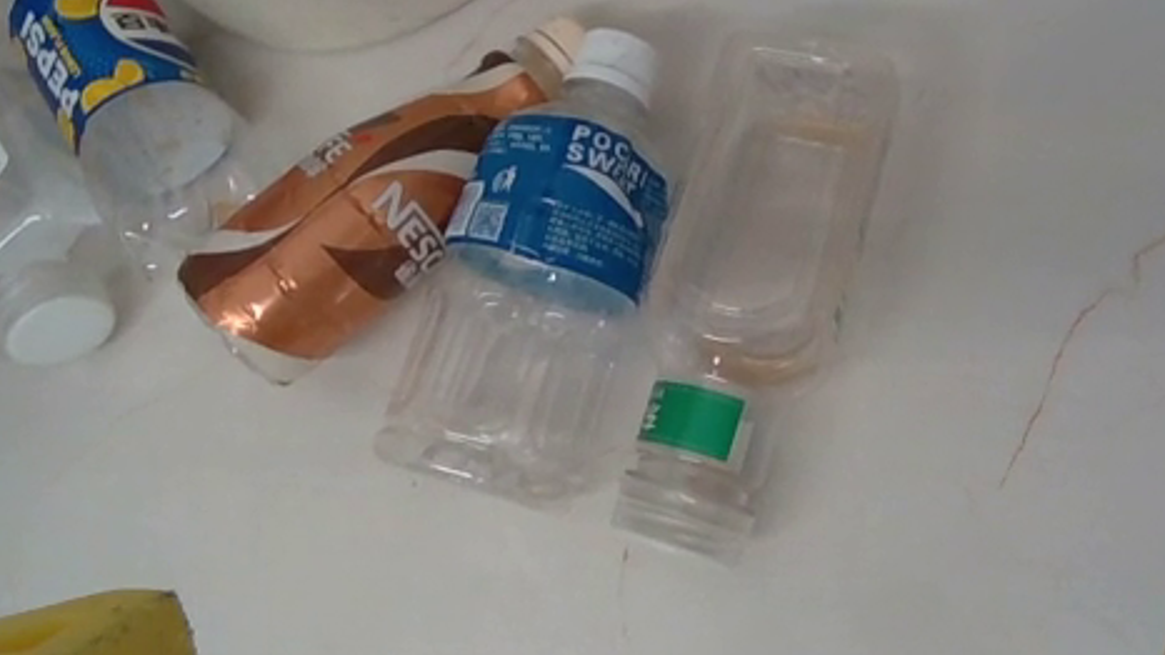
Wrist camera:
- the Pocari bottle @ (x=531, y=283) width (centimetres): 6.3
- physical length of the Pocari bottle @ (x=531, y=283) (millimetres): 163
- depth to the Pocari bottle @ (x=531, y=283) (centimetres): 30.9
